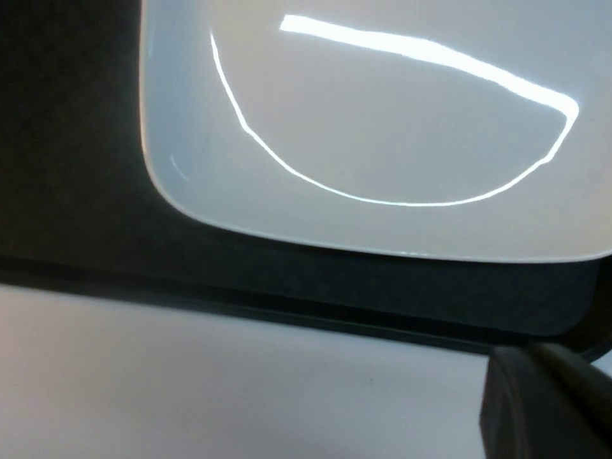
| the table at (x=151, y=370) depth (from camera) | 283mm |
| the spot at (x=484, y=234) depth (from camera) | 275mm |
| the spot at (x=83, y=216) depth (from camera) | 276mm |
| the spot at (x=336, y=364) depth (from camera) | 283mm |
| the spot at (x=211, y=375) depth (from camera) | 284mm |
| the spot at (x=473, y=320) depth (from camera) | 281mm |
